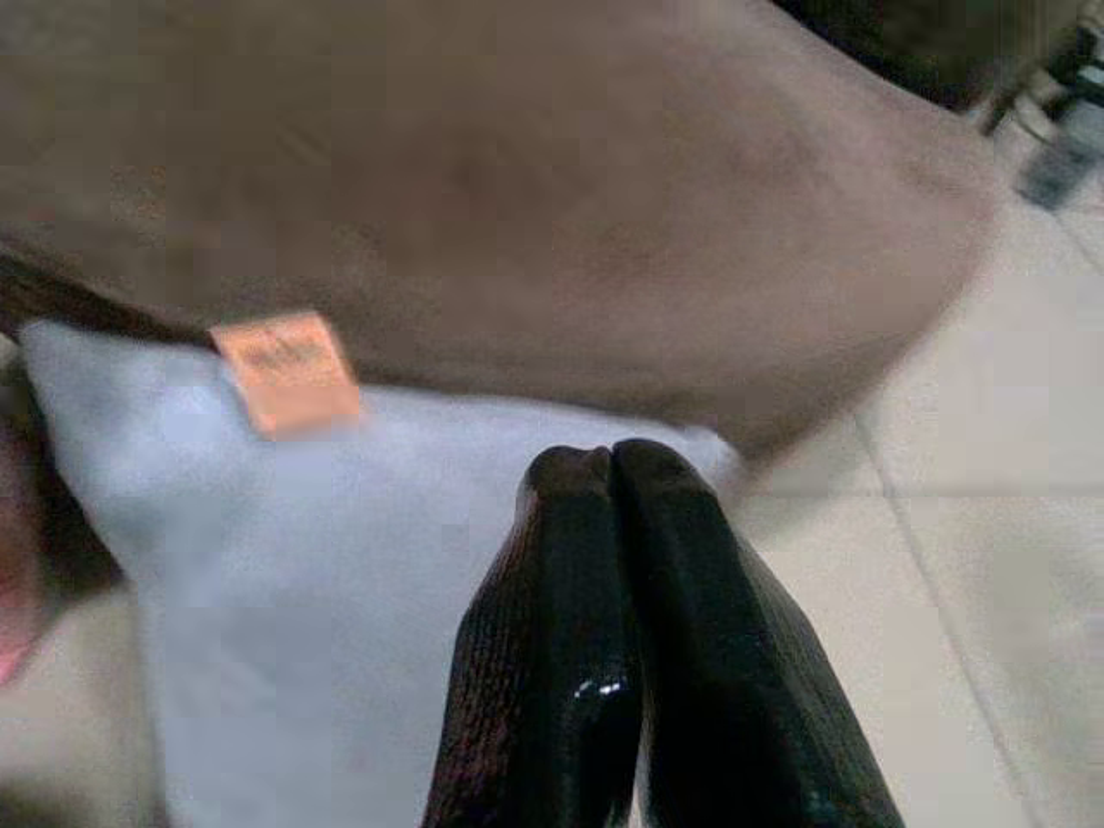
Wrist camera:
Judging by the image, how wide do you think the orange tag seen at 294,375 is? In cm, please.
I'd say 4.0 cm.
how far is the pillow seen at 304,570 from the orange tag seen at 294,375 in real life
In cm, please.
Around 7.6 cm, point to point.
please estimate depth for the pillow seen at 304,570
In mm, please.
It's 271 mm away.
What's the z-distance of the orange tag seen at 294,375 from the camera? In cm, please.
I'd estimate 27.7 cm.
